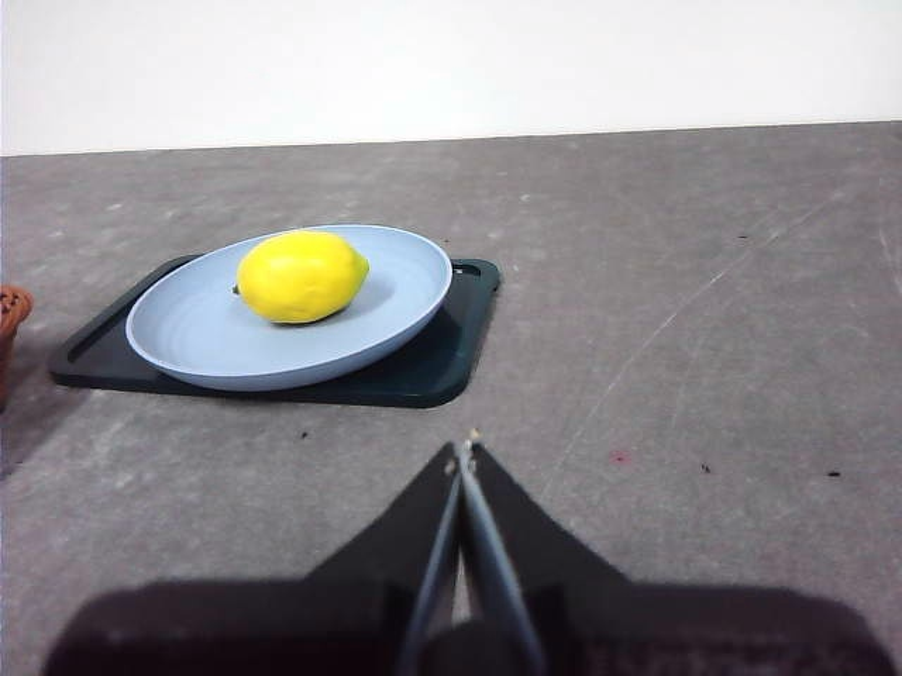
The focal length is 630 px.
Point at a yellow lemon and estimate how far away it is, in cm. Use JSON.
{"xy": [299, 275], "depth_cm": 38.5}
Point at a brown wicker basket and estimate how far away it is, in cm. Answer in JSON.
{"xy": [17, 302], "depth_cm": 35.9}
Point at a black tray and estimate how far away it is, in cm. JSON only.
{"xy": [420, 376], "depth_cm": 36.2}
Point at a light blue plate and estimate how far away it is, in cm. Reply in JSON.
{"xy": [195, 330], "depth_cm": 41.6}
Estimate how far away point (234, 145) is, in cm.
84.5
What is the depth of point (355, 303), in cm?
43.2
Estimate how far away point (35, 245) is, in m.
0.603
